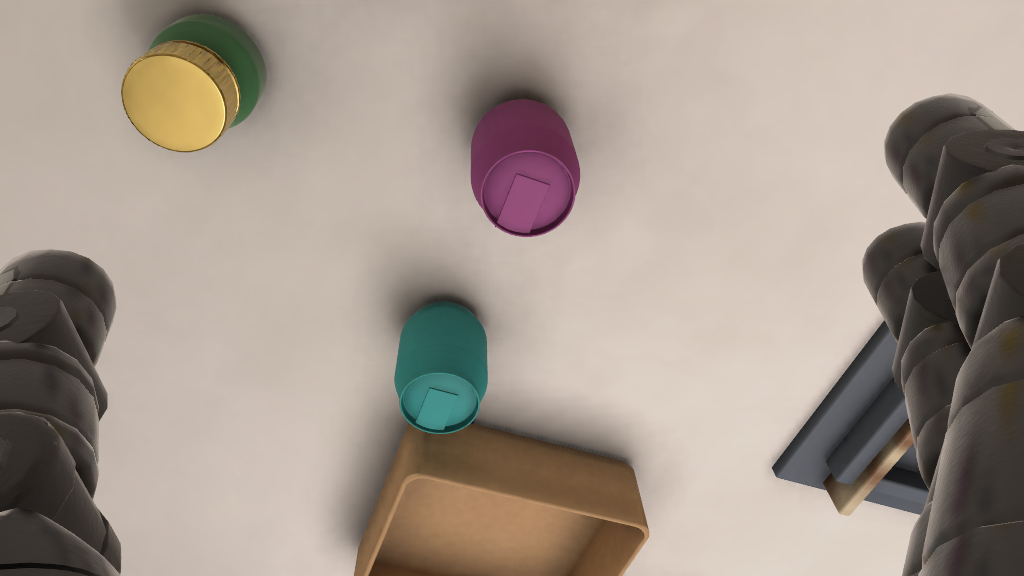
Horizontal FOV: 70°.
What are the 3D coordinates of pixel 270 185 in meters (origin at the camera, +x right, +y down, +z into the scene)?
(-0.111, -0.047, 0.339)

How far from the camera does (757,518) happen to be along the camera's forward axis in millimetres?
475

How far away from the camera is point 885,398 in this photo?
405 millimetres

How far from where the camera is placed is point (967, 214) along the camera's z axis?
90mm

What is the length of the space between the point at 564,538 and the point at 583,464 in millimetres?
78

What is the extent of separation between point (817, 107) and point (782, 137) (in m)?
0.019

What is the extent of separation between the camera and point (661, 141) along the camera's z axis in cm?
33.6

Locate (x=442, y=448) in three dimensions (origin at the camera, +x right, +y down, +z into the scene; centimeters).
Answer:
(-3.7, 8.5, 39.2)

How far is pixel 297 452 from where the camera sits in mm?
428

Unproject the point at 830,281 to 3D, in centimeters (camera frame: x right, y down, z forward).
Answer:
(16.4, -0.3, 38.0)

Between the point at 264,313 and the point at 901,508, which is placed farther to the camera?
the point at 901,508

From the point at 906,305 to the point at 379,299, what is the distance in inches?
11.36

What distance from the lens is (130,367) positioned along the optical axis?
39.1 cm

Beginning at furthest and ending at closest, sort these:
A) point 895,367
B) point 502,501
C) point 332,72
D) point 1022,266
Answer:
1. point 502,501
2. point 332,72
3. point 895,367
4. point 1022,266

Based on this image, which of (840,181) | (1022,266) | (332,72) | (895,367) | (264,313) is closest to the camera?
(1022,266)

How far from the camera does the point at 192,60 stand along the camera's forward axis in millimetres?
261

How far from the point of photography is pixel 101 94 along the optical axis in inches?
12.37

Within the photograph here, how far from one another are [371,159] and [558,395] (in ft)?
0.551

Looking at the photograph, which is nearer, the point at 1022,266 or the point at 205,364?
the point at 1022,266

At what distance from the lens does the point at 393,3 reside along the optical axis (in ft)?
0.984

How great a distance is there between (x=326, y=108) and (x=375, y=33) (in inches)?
1.56

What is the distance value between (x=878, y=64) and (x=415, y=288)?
235 mm

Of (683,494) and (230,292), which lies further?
(683,494)
